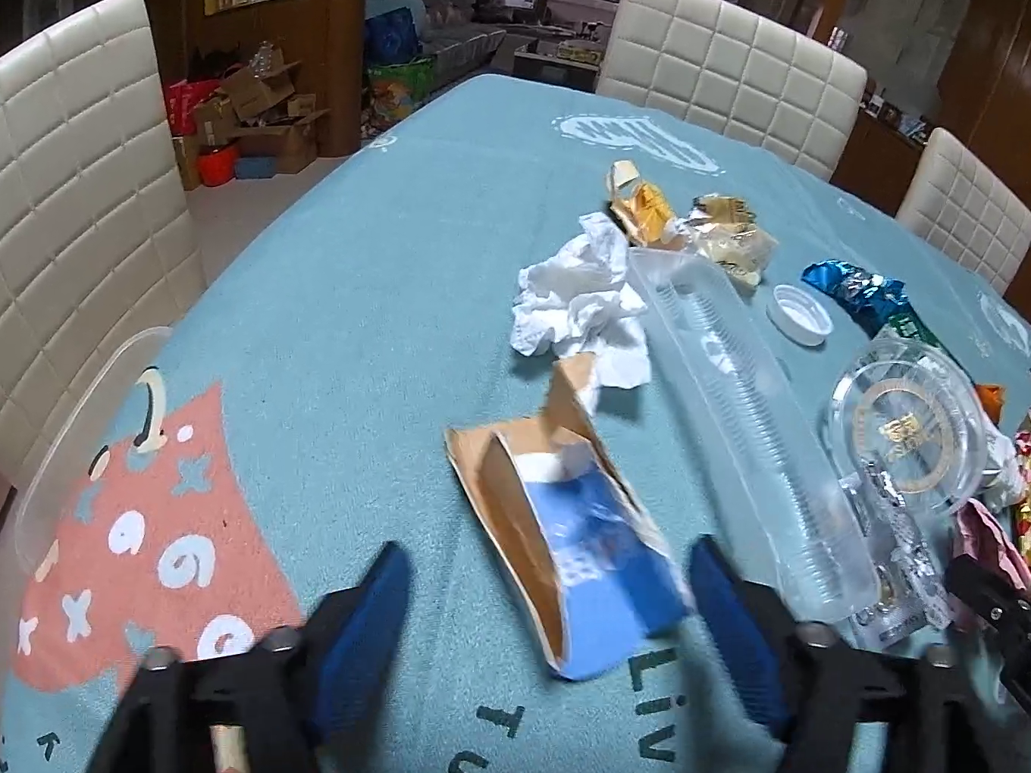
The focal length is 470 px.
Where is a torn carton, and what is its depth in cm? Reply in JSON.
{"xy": [596, 579], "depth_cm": 13.1}
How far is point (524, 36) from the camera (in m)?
3.321
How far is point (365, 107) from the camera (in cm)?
190.9
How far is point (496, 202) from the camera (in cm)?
24.9
